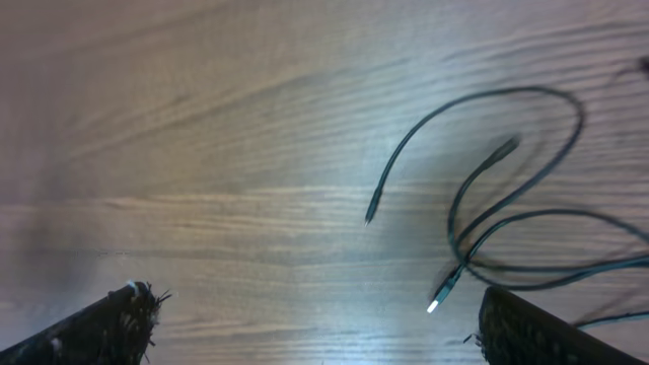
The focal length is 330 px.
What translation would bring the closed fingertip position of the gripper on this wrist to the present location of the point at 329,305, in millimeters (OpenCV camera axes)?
(9, 106, 276)

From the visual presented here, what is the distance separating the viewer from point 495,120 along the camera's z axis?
301 millimetres

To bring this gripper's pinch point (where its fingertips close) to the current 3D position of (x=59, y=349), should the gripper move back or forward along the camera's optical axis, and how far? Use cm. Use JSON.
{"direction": "back", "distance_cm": 3.5}

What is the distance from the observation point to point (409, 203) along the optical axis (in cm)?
33.2

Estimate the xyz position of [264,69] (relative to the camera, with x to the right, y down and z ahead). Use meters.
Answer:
(-0.064, -0.124, 0.366)

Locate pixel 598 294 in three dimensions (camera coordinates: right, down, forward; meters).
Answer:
(0.247, 0.101, 0.290)

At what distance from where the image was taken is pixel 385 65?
12.83 inches

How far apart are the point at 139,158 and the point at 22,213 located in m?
0.258

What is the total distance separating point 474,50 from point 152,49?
1.219ft

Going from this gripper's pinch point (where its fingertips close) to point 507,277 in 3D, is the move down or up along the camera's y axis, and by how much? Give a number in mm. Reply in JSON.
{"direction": "down", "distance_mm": 57}

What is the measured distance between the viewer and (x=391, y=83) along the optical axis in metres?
0.326

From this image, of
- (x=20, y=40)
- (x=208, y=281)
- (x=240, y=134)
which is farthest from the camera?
(x=20, y=40)

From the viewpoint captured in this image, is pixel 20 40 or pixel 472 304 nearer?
pixel 472 304

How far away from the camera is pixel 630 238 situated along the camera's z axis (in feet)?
0.914

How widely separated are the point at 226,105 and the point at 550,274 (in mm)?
375

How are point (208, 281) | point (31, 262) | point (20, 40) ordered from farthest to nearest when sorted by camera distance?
point (31, 262), point (20, 40), point (208, 281)

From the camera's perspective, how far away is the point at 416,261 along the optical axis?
1.101 feet

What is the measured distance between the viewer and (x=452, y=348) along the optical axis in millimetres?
333

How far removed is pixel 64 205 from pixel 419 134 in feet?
1.677

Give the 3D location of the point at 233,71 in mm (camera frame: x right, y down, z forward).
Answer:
(-101, -126, 378)

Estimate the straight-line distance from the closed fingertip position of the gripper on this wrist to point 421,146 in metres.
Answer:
0.258

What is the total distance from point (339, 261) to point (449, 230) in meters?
0.120

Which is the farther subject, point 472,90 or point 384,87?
point 384,87

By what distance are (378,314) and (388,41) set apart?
284mm

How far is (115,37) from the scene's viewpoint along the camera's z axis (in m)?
0.426

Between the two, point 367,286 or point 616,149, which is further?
point 367,286

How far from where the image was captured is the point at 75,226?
48.2cm
